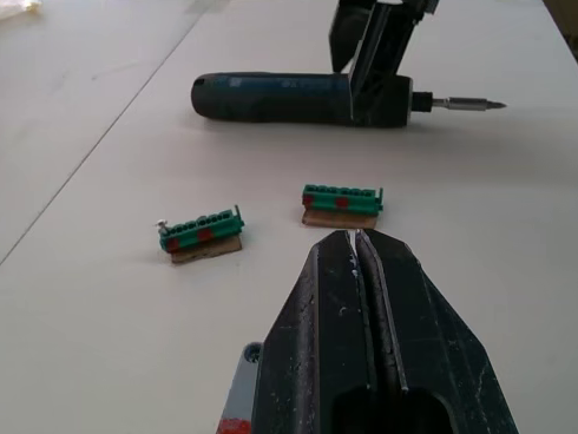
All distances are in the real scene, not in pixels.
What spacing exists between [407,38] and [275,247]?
156 mm

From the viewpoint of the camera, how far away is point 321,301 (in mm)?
69

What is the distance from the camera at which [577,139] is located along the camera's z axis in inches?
12.72

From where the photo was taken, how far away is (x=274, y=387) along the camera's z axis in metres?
0.061

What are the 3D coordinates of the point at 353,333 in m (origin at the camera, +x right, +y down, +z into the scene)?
(0.009, 0.016, 0.064)

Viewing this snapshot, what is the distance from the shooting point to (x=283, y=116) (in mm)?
362

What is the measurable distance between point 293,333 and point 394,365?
1.5 cm

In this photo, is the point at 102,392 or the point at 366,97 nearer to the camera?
the point at 102,392

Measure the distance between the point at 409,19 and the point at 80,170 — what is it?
0.845ft

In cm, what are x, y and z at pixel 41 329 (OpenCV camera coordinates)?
(-13.2, 6.0, 25.3)

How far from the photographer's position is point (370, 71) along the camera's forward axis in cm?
30.4

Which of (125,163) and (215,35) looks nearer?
(125,163)

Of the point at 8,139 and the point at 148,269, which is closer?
the point at 148,269

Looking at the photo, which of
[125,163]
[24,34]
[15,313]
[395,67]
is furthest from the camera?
[24,34]

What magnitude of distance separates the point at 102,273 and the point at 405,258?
240mm

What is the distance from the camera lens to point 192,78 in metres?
0.446

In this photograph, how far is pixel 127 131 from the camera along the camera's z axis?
1.278 ft

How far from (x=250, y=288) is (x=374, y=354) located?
0.643ft

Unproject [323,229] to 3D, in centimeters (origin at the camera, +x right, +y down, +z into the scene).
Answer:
(2.1, 0.7, 28.3)

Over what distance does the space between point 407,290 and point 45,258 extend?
27.8cm

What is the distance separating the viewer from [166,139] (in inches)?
14.71

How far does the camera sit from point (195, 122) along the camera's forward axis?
0.389 m

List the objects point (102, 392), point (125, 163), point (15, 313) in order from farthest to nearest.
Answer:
point (125, 163) → point (15, 313) → point (102, 392)
